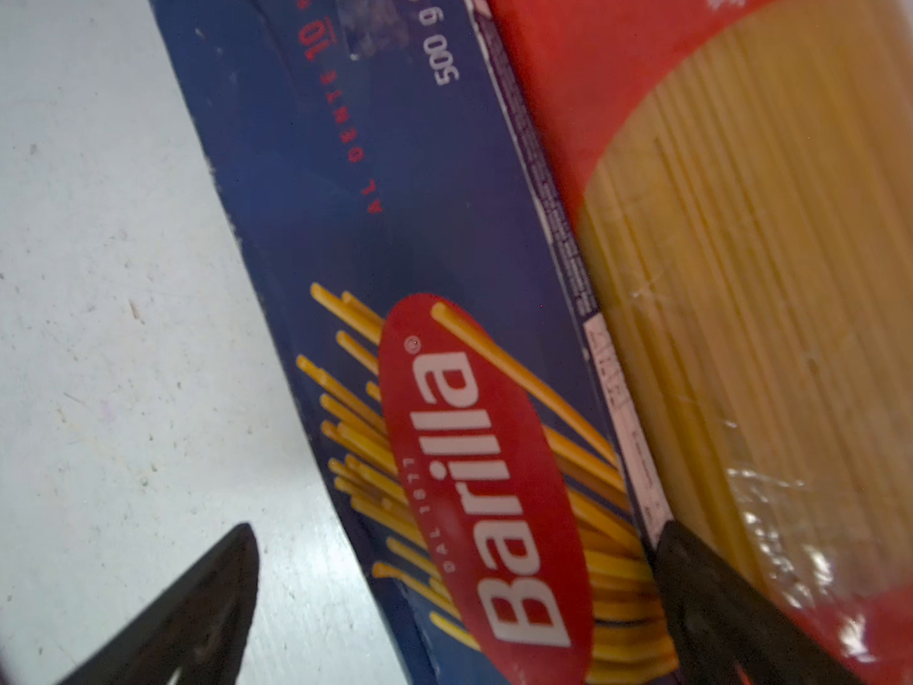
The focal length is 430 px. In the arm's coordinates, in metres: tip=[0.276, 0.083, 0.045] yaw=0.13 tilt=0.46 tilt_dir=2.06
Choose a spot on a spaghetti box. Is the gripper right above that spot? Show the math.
Spaghetti box: at (392, 188)
Going straight down, the gripper lands at: (445, 546)
Offset right in the image: about -0.011 m
Offset up in the image: about 0.073 m
Image right, in the arm's axes = (cos(yaw), sin(yaw)) = (cos(0.13), sin(0.13)) = (0.992, 0.130)
Image up, in the arm's axes = (-sin(yaw), cos(yaw)) = (-0.130, 0.992)
Move = offset right * image right + offset up * image up = -0.011 * (0.992, 0.130) + 0.073 * (-0.130, 0.992) = (-0.020, 0.071) m
New position = tip + move = (0.276, 0.083) + (-0.020, 0.071) = (0.256, 0.154) m
Distance to move = sqrt((-0.020)^2 + 0.071^2) = 0.074 m
Lined up (within 0.02 m)? 0.074 >= 0.02, so no
